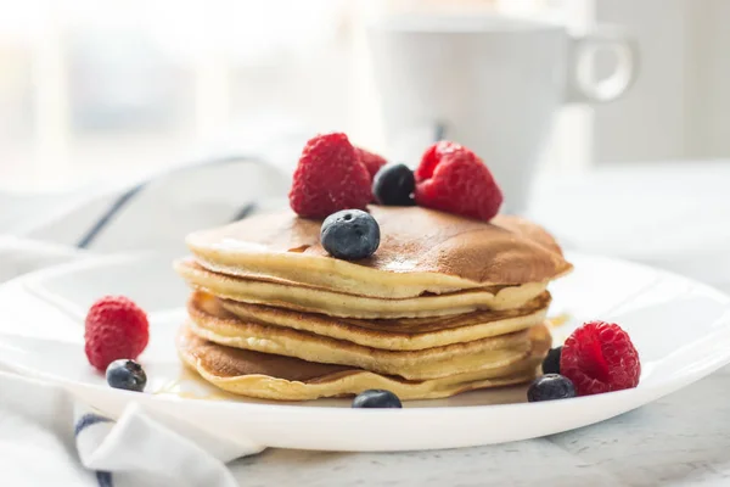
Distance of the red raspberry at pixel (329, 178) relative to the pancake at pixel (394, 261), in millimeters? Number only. 41
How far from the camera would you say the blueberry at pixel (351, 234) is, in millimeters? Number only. 455
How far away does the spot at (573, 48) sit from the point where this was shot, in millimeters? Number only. 673
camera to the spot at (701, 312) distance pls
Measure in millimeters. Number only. 506
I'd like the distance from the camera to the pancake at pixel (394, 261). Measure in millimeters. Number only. 462
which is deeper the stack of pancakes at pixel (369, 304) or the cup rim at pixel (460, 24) cup rim
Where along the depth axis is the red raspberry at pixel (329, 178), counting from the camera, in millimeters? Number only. 491
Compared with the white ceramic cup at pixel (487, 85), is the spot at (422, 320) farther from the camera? No
